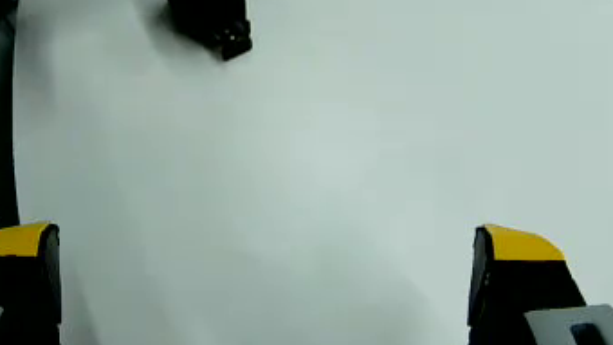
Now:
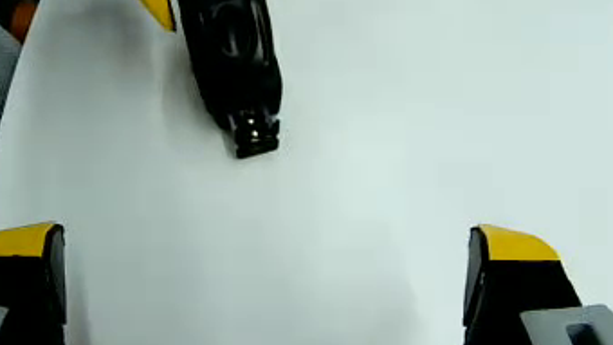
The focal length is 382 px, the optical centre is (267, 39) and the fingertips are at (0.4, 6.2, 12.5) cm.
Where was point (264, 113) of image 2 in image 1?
[236, 24]
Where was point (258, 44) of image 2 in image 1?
out of view
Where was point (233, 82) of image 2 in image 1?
[210, 9]
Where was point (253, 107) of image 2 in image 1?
[226, 27]
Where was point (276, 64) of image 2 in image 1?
out of view
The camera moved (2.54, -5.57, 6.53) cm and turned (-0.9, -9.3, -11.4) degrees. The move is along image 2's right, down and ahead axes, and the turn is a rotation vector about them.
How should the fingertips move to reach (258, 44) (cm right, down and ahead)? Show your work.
In image 1: out of view, so can't triangulate
Depth by eye ≈ 19.2 cm
Right of the camera = (x - centre x) · depth / focal length = (258 - 267) · 19.2 / 382 = -0.5 cm
Down from the camera = (y - centre y) · depth / focal length = (44 - 39) · 19.2 / 382 = 0.3 cm
Offset = (right, down, depth) - fingertips = (-0.5, 0.3, 19.2) - (0.4, 6.2, 12.5) = (-0.9, -5.9, 6.7) cm
Would closing now pinch that exact spot? no
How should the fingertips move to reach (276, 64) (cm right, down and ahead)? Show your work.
In image 1: out of view, so can't triangulate
Depth by eye ≈ 20.1 cm
Right of the camera = (x - centre x) · depth / focal length = (276 - 267) · 20.1 / 382 = 0.5 cm
Down from the camera = (y - centre y) · depth / focal length = (64 - 39) · 20.1 / 382 = 1.3 cm
Offset = (right, down, depth) - fingertips = (0.5, 1.3, 20.1) - (0.4, 6.2, 12.5) = (0.1, -4.9, 7.6) cm
Would closing now pinch that exact spot? no
